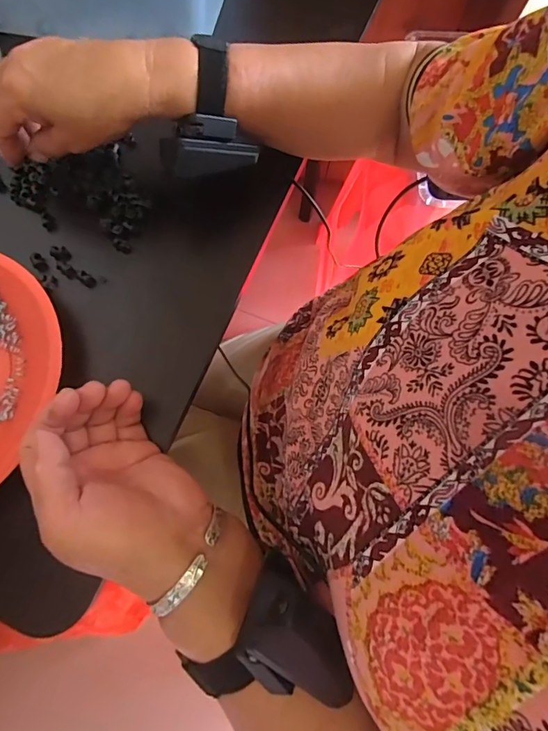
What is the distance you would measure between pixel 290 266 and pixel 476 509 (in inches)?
40.87

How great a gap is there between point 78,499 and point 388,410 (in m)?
0.164

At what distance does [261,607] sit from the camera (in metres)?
0.233

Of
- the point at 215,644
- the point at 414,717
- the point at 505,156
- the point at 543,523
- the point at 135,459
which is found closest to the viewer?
the point at 543,523

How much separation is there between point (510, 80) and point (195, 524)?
0.297 meters

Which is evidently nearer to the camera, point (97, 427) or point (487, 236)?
point (487, 236)

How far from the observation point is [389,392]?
0.227 metres

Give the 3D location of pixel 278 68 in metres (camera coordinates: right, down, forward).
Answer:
(0.003, -0.212, 0.284)

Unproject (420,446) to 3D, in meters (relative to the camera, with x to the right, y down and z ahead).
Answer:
(0.064, 0.033, 0.211)

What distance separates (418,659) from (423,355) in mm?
118

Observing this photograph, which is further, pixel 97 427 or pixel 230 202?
pixel 230 202

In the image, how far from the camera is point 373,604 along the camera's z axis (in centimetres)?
21.3

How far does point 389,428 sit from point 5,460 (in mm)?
246

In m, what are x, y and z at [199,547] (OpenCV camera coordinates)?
(-0.041, 0.093, 0.259)

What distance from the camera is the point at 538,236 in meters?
0.188

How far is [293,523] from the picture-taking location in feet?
1.058

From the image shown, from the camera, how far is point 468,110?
24.5cm

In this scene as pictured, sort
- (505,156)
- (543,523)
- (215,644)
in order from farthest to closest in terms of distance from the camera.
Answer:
(215,644) → (505,156) → (543,523)

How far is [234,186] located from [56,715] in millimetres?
1501

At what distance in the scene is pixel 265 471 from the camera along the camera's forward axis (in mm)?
385

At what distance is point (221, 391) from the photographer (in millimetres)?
544

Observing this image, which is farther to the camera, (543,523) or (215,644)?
(215,644)

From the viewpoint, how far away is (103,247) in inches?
13.82
